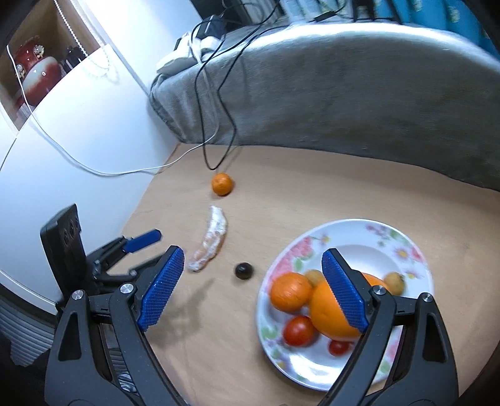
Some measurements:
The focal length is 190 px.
The floral plate near (406, 247) is where the small dark fruit near (244, 270) has to end up. Which way does it move, left or right? Answer: right
Is the loose mandarin broader than 2 cm? Answer: yes
Locate the peeled pomelo segment first; is the floral plate near (406, 247) on its left or right side in the image? Answer: right
So in this shot, is the loose mandarin right or left of the floral plate near (406, 247)? Answer: left
On screen, is the loose mandarin positioned down or up compared with the small dark fruit near (244, 270)? Answer: up
